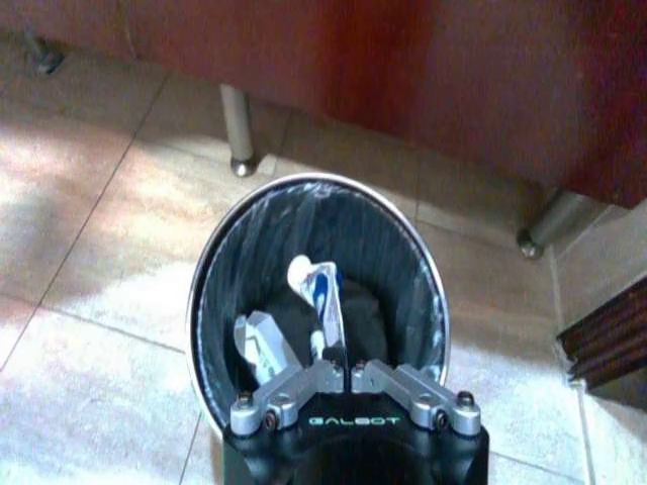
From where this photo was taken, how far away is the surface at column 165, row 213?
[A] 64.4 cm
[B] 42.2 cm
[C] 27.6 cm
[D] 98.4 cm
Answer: A
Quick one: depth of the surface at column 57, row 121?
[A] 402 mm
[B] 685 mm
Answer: B
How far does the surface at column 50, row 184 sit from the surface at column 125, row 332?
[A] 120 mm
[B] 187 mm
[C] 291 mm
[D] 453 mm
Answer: C
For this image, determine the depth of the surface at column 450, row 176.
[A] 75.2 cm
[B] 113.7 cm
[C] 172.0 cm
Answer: A
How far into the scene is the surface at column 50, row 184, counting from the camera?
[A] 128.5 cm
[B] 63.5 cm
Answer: B
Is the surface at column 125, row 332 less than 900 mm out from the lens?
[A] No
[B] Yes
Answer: B
